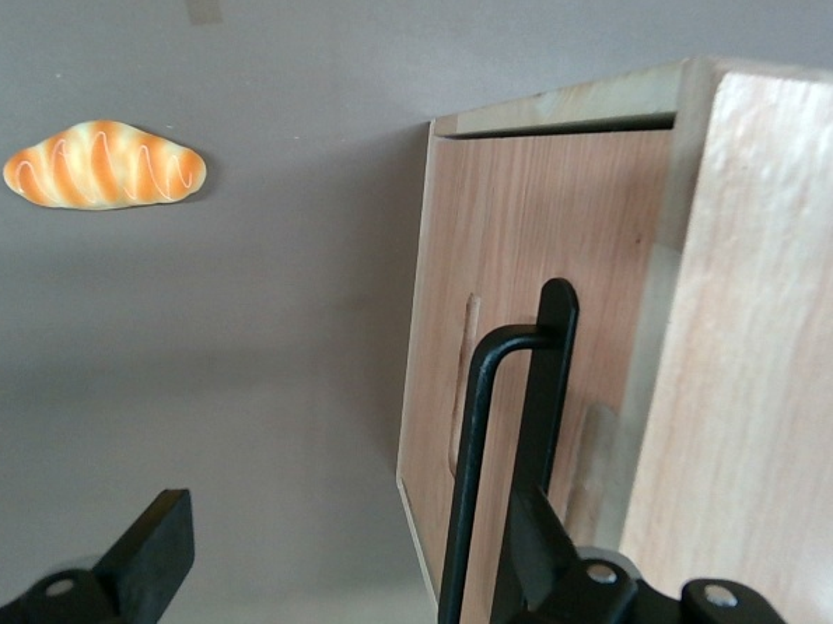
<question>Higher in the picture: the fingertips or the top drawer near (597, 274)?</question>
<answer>The top drawer near (597, 274).</answer>
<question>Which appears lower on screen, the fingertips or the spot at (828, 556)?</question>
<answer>The spot at (828, 556).</answer>
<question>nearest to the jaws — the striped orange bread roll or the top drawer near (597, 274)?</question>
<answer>The top drawer.</answer>
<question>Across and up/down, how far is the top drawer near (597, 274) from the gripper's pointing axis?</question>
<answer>Right by 3.5 inches, up by 2.1 inches.</answer>
